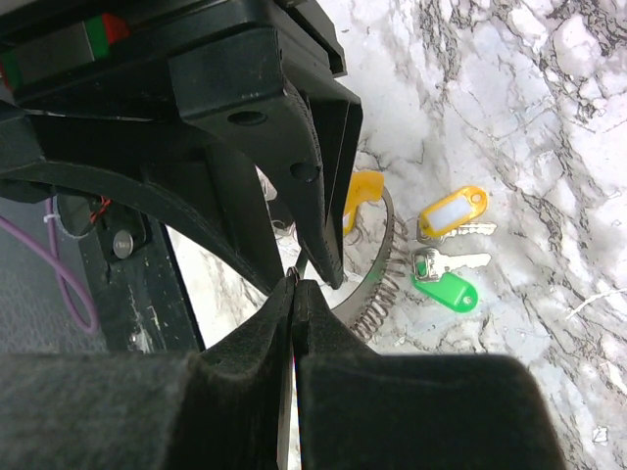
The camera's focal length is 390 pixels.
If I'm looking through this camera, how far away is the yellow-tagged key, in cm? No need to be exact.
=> 26
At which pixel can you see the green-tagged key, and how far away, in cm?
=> (446, 288), 26 cm
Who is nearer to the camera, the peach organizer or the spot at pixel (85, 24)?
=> no peach organizer visible
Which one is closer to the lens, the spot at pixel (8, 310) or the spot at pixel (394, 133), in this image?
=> spot at pixel (394, 133)
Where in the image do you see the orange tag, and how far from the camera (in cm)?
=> (362, 191), 29 cm
